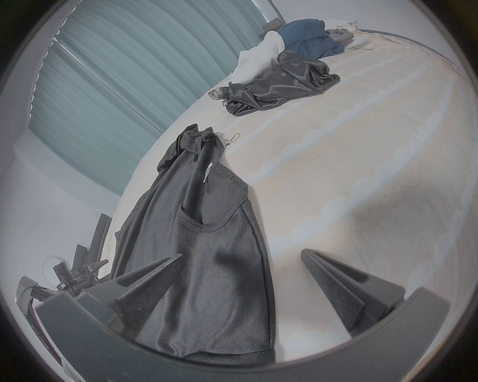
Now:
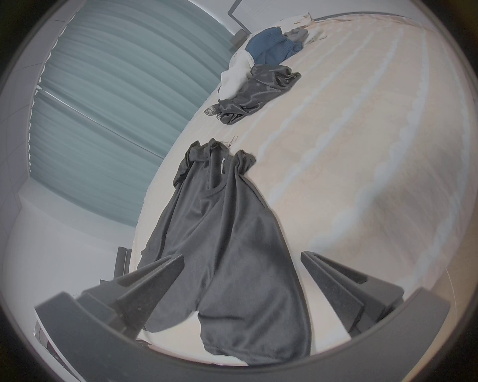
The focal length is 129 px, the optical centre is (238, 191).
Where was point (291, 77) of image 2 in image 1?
[327, 78]
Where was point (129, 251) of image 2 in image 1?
[110, 221]
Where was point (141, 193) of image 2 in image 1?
[133, 163]
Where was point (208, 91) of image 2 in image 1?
[225, 73]
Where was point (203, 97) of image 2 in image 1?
[218, 78]
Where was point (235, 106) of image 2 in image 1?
[247, 95]
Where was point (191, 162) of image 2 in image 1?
[181, 149]
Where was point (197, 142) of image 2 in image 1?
[195, 125]
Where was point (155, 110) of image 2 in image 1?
[165, 81]
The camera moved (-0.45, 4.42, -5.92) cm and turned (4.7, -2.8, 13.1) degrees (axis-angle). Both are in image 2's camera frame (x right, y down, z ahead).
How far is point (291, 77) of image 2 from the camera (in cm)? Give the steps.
Match in image 1: (327, 78)
Lens distortion: too large to triangulate
Estimated depth ≈ 20.6 cm
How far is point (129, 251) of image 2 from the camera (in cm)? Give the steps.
Match in image 1: (110, 221)
Lens distortion: too large to triangulate
Estimated depth ≈ 174.0 cm
